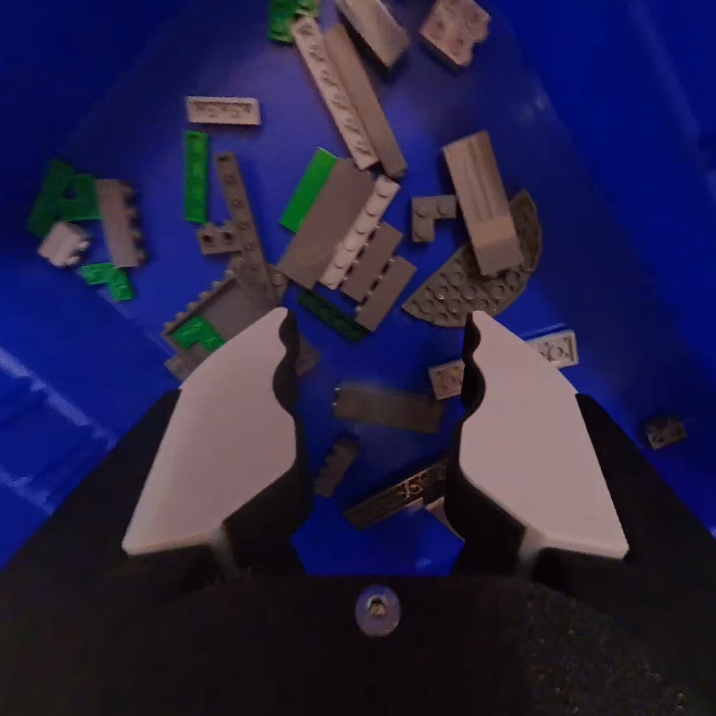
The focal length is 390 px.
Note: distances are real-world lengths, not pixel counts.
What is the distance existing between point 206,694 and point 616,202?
0.17 meters

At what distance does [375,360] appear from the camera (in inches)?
6.80

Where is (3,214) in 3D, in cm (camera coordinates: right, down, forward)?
(-13.1, -5.4, 15.3)

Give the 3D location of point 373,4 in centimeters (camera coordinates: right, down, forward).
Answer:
(0.5, -10.6, 11.2)

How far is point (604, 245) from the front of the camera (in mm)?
147

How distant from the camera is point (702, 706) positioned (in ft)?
0.14

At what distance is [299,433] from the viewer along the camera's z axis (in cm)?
8.1

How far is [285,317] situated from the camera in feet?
0.39

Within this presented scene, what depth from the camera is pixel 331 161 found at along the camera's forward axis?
13.7 centimetres

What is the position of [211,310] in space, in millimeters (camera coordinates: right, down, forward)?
(-59, -21, 165)

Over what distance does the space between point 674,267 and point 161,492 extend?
0.17 meters

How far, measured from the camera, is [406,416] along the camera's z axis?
0.578 feet

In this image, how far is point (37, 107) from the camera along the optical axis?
0.413ft

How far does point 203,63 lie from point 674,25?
0.14 m

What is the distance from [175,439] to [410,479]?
0.13 meters

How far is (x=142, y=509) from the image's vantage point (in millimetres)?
68

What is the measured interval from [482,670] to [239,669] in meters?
0.03
